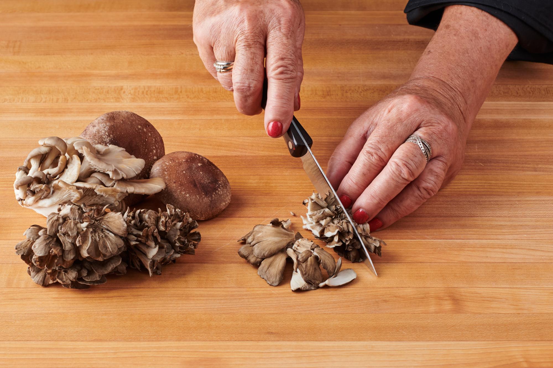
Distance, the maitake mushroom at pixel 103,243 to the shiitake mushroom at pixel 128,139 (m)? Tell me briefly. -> 0.097 metres
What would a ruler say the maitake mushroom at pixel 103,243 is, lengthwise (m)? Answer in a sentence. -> It comes to about 0.107 metres.
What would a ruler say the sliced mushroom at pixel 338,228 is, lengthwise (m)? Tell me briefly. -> About 0.060 metres, I think.
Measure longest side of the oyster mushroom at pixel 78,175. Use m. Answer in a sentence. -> I'd put the oyster mushroom at pixel 78,175 at 0.090 metres.
